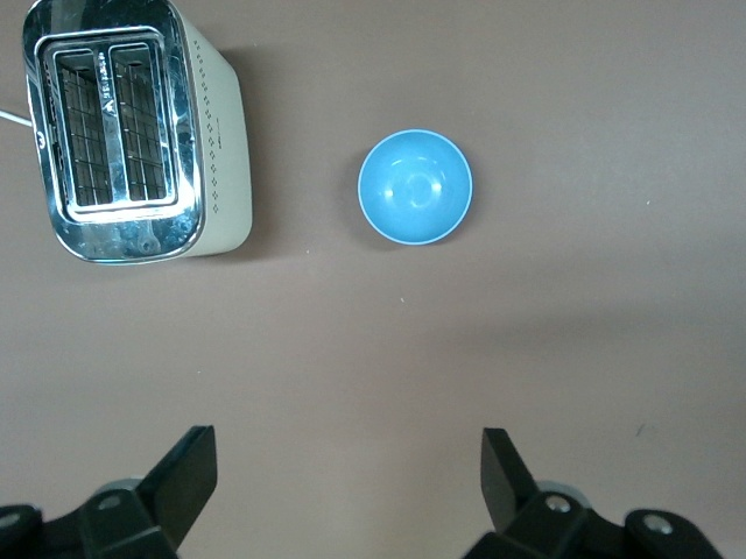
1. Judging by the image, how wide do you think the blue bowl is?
Something like 13.5 centimeters.
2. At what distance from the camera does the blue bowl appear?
About 56.9 centimeters from the camera.
